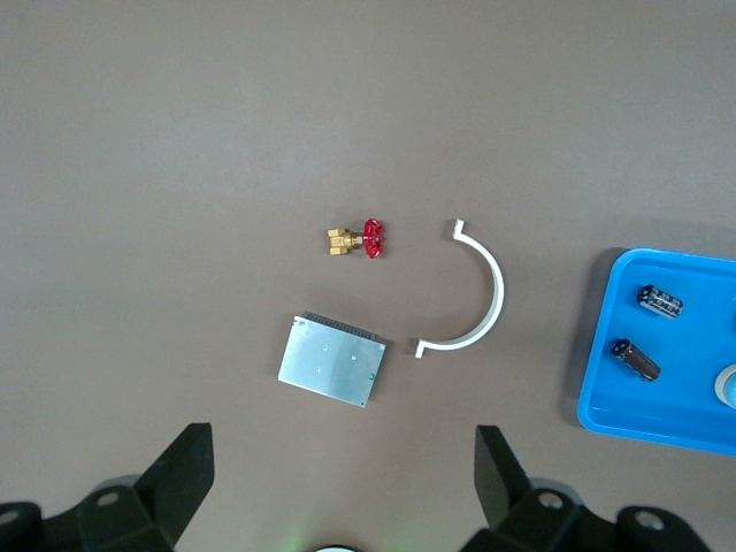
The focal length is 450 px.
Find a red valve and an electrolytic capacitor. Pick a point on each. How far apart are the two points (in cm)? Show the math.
Red valve: pixel (374, 238), depth ≈ 57.6 cm
Electrolytic capacitor: pixel (625, 350), depth ≈ 59.6 cm
Offset across the image ≈ 36.9 cm
Depth offset = 59.6 - 57.6 = 2.0 cm
Distance = sqrt(offset across the image^2 + depth offset^2) = sqrt(36.9^2 + 2.0^2) = 37.0 cm
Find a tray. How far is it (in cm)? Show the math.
Pixel: (675, 408)
Opposite edges: (655, 442), (683, 253)
Span in pixels = sqrt((683 - 655)^2 + (442 - 253)^2) = 191 px
Actual span ≈ 26.5 cm
Depth = focal length * actual span / span in pixels = 450 * 26.5 / 191 = 62.4 cm
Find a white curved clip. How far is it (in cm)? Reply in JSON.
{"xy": [466, 339], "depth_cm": 61.6}
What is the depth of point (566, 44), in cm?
56.0
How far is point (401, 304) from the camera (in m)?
0.633
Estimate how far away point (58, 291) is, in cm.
66.4
